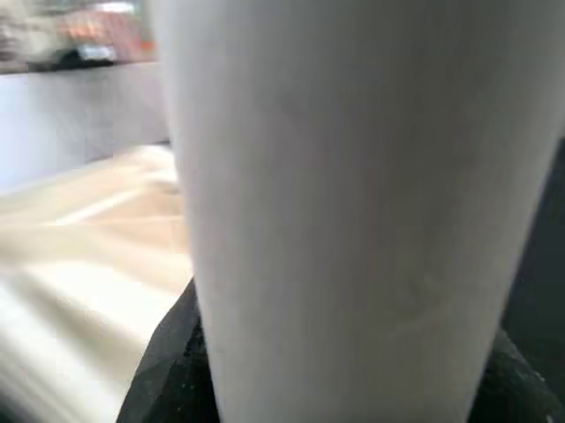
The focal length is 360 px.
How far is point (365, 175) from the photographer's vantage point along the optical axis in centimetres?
4.4

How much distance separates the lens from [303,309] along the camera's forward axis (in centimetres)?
5.3

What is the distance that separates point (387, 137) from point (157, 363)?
5.2 cm

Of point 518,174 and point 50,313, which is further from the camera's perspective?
point 50,313

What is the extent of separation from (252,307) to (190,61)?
3.6 centimetres

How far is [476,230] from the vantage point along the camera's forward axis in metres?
0.048

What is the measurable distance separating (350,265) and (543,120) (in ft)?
0.098

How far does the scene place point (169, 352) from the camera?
0.062 meters

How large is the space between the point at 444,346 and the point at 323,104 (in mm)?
43

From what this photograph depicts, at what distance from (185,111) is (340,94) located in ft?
0.066

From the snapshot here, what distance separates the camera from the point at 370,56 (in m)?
0.038

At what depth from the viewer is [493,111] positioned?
0.135 ft

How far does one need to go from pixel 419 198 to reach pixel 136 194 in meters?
0.338

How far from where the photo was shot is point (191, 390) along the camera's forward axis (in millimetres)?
60

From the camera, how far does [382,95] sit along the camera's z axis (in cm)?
4.0

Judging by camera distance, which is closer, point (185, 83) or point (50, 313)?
point (185, 83)

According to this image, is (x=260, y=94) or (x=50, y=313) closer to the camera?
(x=260, y=94)

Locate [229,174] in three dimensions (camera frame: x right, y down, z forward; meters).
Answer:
(-0.007, -0.005, 0.047)

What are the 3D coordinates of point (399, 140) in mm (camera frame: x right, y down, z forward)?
(13, -8, 42)

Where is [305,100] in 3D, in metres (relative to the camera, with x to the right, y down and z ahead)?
(0.003, -0.012, 0.041)

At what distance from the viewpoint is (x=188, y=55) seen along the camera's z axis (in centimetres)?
4.3
